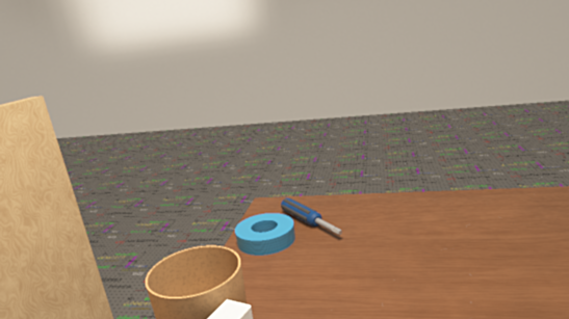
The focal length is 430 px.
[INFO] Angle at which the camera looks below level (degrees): 17
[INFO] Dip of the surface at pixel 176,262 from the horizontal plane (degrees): 89
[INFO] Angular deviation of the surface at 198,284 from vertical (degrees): 3
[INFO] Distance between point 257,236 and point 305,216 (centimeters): 7.4
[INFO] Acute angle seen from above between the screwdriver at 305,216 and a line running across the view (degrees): 58
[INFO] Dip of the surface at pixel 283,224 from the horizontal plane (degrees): 1
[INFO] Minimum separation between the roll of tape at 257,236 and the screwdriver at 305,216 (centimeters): 1.8
